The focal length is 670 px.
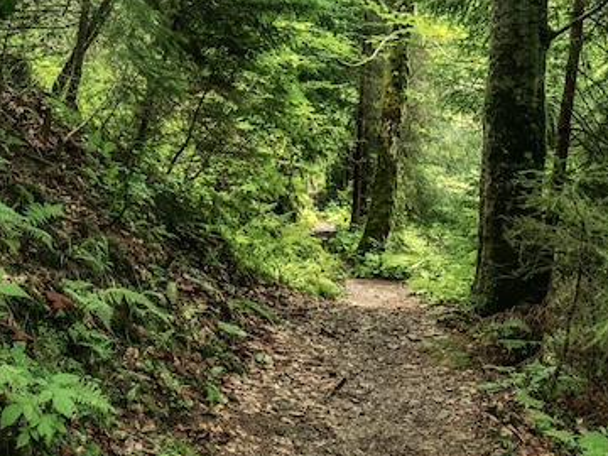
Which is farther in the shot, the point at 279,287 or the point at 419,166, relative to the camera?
the point at 419,166

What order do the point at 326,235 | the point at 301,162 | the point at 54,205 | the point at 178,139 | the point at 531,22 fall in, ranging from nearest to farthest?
the point at 54,205
the point at 531,22
the point at 178,139
the point at 301,162
the point at 326,235

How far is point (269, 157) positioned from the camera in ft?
35.8

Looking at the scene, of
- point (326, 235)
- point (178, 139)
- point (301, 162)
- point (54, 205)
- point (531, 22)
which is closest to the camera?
point (54, 205)

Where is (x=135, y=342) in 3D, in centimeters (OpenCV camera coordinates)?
(-160, 108, 632)

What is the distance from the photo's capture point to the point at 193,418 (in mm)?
5963

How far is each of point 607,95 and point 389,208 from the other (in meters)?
7.15

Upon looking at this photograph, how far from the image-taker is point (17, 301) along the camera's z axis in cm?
521

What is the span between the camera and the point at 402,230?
60.4 ft

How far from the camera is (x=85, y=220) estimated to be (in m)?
7.10

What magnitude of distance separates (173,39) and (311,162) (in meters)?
9.91

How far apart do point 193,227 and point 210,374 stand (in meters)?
3.61

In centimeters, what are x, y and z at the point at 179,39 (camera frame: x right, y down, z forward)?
(-150, -227, 798)

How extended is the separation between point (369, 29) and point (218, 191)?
411 inches

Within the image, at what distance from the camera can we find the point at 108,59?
776 centimetres

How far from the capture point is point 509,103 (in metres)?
8.54

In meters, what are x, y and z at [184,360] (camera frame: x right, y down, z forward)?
(-1.20, 1.33, 6.70)

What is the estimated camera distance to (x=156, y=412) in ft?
18.4

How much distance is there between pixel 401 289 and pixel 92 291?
858 cm

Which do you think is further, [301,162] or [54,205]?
[301,162]

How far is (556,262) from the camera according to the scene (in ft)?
23.1

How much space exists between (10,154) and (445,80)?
9138 millimetres

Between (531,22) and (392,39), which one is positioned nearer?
(531,22)
